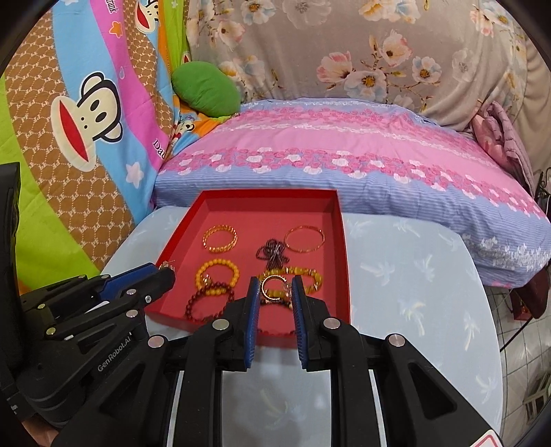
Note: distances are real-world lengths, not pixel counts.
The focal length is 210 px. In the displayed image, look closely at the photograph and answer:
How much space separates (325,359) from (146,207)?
0.517 meters

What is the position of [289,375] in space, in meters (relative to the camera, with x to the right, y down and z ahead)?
(0.013, 0.150, 0.184)

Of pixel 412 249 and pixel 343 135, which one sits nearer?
pixel 412 249

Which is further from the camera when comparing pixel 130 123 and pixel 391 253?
pixel 130 123

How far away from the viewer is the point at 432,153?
19.29 inches

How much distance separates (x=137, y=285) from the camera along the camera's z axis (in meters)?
0.113

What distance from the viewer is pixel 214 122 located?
2.400 feet

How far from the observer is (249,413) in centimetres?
15.5

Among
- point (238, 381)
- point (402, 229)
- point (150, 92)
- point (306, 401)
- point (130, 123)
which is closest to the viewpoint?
point (306, 401)

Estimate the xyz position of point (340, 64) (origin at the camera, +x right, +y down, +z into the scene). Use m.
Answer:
(0.302, -0.793, 0.747)

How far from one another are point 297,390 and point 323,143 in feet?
1.784

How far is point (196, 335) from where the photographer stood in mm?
69

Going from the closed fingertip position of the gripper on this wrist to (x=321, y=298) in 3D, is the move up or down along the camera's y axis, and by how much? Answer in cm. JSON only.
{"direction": "down", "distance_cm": 4.6}

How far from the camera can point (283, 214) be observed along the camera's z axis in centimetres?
37.5

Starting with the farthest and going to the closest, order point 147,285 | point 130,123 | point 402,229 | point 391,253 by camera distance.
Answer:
1. point 130,123
2. point 402,229
3. point 391,253
4. point 147,285

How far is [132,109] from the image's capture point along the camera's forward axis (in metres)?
0.379

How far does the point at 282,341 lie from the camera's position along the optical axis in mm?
187

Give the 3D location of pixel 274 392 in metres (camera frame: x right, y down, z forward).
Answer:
(-0.002, 0.164, 0.171)

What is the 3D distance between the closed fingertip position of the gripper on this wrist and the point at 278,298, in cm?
12.8

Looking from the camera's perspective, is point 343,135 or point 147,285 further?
point 343,135

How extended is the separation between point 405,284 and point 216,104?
876 mm

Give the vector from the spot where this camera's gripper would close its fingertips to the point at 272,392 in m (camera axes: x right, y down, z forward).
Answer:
(-0.005, 0.127, 0.042)

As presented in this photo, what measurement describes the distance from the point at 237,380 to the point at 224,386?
0.017 meters

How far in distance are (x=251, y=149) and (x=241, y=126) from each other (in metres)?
0.244

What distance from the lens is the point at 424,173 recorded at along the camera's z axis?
400 mm

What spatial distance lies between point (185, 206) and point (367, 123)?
2.278 ft

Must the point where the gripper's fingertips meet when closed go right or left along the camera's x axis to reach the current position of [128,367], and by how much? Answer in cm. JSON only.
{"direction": "left", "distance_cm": 5.1}
